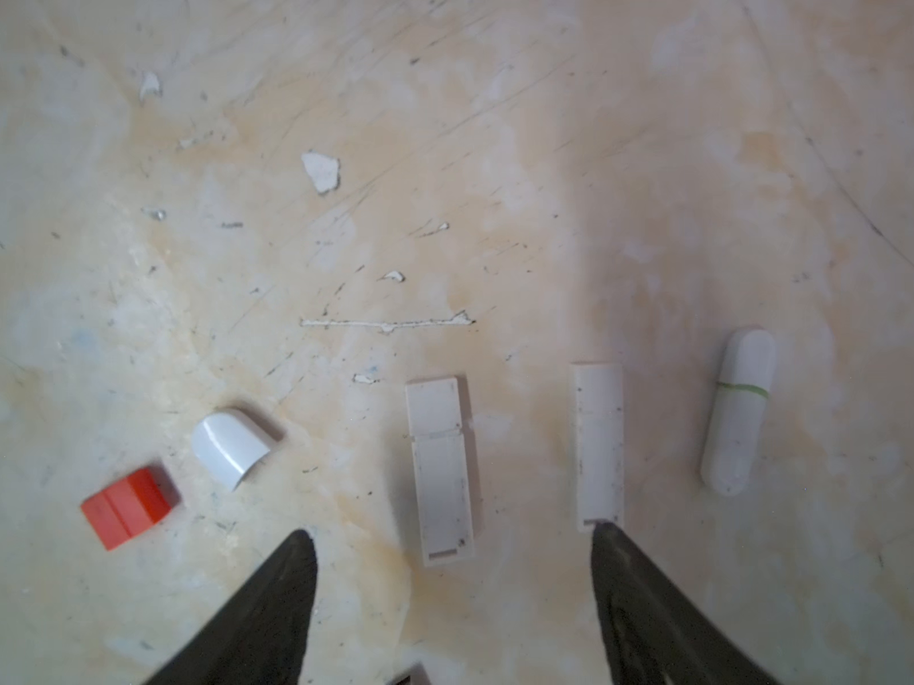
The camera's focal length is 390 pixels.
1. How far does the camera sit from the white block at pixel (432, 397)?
5.1 inches
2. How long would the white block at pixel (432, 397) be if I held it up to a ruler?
2.5 inches
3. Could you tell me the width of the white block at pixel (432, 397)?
0.7 inches
